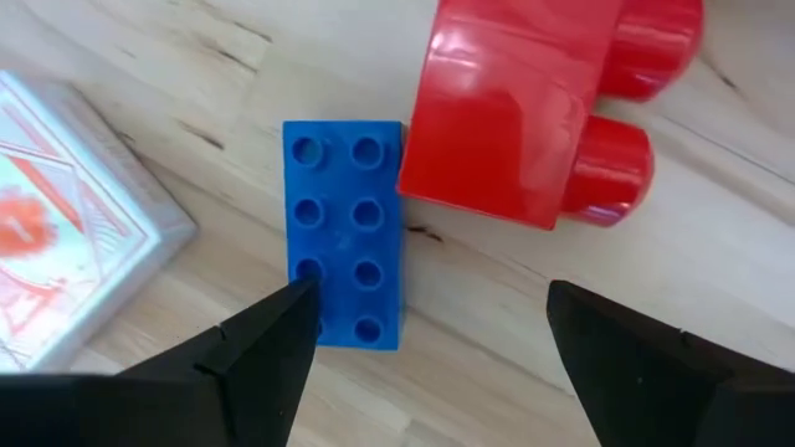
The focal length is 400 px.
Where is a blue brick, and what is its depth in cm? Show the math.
Location: (344, 242)
Edge pixels: (342, 121), (342, 347)
Apparent span = 347 - 121 = 226 px
True span ≈ 6.0 cm
Distance = focal length · true span / apparent span = 400 · 6.0 / 226 = 10.6 cm
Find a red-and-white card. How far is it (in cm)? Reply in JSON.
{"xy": [62, 248], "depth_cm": 11.8}
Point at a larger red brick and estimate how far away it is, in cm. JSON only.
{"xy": [534, 106], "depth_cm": 8.4}
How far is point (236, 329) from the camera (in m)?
0.072
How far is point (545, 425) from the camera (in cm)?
13.2
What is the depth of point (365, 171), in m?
0.102
